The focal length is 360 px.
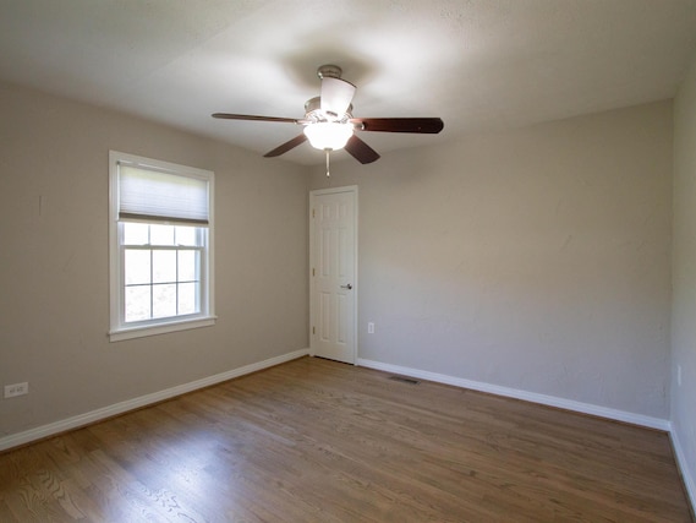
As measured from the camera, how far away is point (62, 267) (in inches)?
104

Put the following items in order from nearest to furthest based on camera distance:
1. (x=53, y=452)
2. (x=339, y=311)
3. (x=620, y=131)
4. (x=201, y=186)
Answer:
(x=53, y=452) < (x=620, y=131) < (x=201, y=186) < (x=339, y=311)

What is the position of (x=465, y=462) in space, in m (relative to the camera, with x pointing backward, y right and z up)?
(-2.31, 0.75, -1.29)

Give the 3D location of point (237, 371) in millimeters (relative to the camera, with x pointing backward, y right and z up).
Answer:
(-3878, -1201, -1199)

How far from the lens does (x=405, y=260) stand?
157 inches

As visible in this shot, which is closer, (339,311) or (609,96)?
(609,96)

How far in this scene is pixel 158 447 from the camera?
2450mm

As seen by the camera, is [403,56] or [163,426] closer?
[403,56]

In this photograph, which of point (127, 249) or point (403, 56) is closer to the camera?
point (403, 56)

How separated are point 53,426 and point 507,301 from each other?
12.6 feet

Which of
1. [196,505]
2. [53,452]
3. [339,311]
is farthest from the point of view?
[339,311]

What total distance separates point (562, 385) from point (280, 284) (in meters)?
3.07

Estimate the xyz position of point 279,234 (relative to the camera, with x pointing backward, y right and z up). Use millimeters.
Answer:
(-4374, -843, 329)

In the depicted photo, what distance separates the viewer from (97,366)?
9.29 feet

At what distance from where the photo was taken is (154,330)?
10.5ft

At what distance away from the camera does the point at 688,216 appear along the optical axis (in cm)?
223

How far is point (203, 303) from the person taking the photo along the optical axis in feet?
11.9

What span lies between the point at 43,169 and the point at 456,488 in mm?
3466

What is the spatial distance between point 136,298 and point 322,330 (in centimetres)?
225

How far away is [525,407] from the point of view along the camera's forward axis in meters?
3.16

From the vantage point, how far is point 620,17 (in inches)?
69.4

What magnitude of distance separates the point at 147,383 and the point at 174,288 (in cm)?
87

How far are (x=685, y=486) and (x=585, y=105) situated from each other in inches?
102
